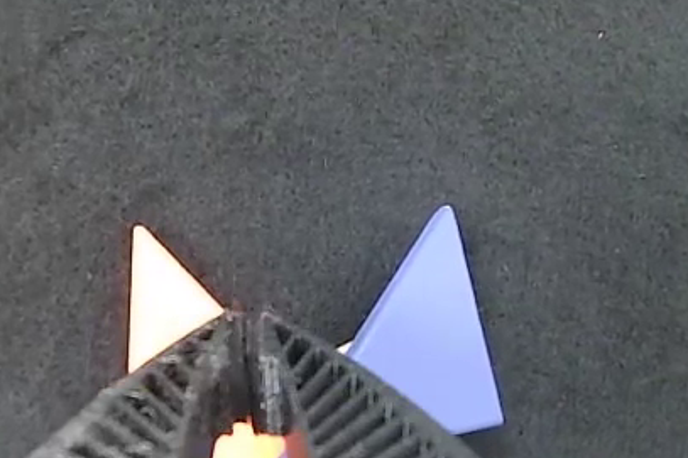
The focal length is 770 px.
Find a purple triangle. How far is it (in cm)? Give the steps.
Location: (421, 340)
Edge pixels: (352, 344), (476, 314)
Span in pixels = √((476 - 352)² + (344 - 314)²) = 128 px
Physical span ≈ 2.7 cm
Depth = focal length · physical span / span in pixels = 770 · 2.7 / 128 = 16.2 cm
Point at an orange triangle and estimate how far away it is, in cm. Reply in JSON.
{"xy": [173, 305], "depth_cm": 16.1}
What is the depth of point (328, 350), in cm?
12.2
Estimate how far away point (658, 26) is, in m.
0.210
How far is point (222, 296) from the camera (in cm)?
16.9
